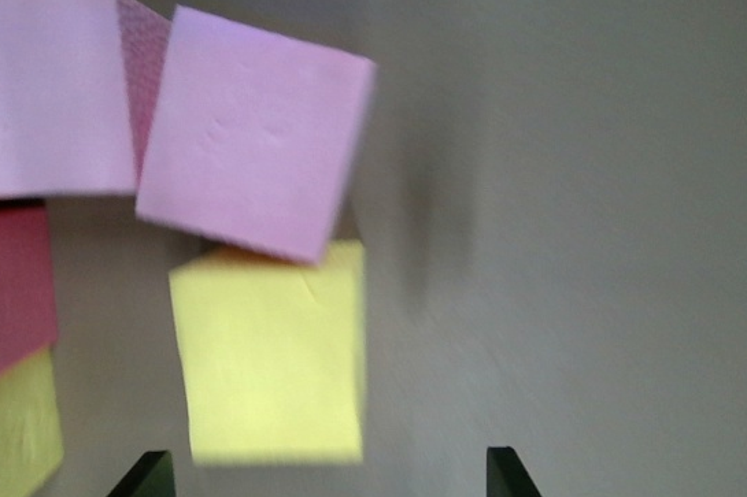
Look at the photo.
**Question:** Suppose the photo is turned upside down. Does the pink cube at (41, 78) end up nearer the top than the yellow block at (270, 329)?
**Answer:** No

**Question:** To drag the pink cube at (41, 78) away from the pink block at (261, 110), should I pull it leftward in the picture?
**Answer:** Yes

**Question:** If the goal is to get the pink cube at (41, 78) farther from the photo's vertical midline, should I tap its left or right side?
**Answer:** Right

